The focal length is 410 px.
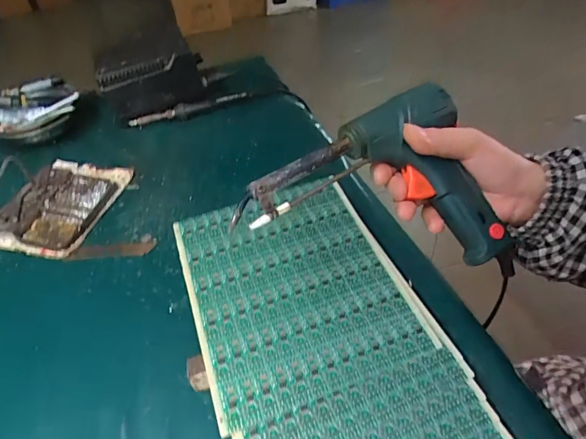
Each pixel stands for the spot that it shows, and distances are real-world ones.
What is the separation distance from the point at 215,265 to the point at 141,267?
0.399 ft

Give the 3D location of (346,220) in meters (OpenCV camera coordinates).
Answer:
(0.050, 0.001, 0.383)

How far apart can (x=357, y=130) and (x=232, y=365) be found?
19.4cm

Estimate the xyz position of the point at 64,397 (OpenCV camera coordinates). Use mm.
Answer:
(-192, 149, 344)

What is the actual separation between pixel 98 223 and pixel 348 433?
0.370 metres

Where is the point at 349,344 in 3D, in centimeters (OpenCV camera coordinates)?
(4.1, 9.2, 30.2)

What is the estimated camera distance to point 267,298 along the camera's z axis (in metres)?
0.333

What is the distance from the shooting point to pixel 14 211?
0.470 m

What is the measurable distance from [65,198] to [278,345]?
14.08 inches

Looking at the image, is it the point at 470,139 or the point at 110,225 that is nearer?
the point at 470,139

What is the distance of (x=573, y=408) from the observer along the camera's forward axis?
32.3 cm

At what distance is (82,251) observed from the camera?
45.6 centimetres

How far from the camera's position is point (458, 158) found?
0.308 meters

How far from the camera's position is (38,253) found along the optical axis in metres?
0.457

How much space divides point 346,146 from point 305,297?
12.5cm

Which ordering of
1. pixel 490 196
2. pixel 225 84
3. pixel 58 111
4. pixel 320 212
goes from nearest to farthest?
1. pixel 490 196
2. pixel 320 212
3. pixel 58 111
4. pixel 225 84

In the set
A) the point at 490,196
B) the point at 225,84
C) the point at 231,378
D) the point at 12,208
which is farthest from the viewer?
the point at 225,84

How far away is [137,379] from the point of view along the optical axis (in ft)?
1.150

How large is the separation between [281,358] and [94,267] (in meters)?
0.255

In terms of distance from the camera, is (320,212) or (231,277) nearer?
(231,277)

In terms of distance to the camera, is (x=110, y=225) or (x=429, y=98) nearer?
(x=429, y=98)

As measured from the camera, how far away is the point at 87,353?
37.2 cm

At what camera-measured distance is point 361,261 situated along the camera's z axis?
0.352 meters
